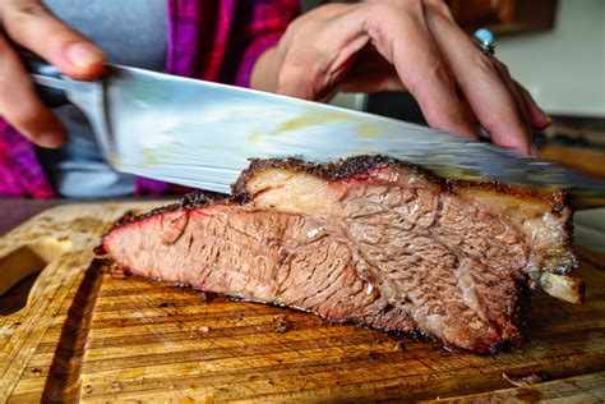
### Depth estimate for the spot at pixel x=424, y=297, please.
34.6 centimeters

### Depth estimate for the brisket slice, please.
35.0 centimeters

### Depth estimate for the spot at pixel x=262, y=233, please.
36.6 centimeters

